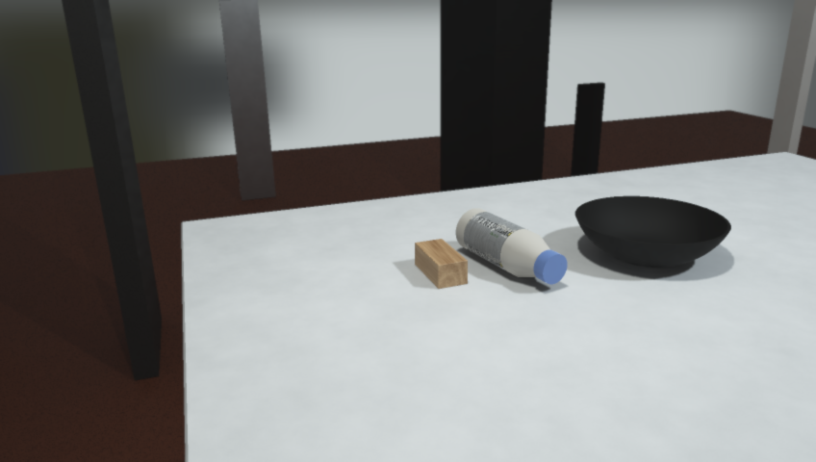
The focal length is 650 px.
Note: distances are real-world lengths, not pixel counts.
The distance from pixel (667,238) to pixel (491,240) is 21.6 centimetres.
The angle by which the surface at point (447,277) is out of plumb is 0°.
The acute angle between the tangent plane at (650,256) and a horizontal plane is 51°.
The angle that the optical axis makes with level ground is 20°.
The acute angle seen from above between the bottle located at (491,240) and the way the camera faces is 30°.
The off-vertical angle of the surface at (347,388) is 90°.
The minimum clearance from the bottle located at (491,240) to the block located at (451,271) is 2.4 centimetres.
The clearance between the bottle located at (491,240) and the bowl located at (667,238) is 5.0 centimetres.
